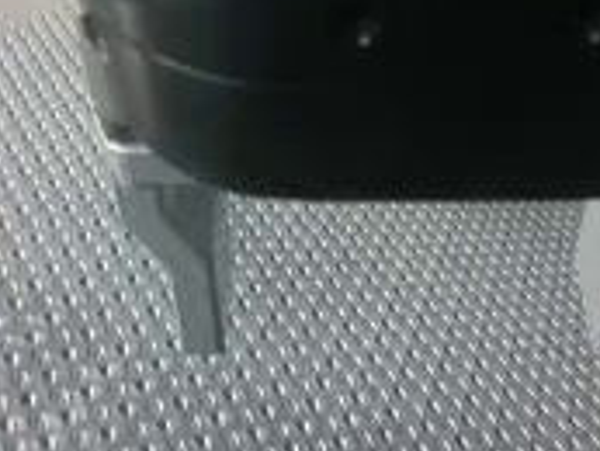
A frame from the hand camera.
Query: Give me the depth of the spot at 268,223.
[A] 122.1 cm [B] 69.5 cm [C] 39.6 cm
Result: [B]
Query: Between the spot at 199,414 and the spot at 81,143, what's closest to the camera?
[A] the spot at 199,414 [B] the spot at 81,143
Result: [A]
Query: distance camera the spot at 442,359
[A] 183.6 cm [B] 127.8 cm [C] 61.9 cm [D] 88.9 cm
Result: [C]
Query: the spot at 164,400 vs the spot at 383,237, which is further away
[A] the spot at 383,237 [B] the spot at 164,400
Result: [A]
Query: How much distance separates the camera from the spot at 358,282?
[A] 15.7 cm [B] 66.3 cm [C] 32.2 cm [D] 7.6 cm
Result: [B]
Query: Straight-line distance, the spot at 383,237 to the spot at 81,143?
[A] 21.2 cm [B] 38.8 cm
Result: [A]
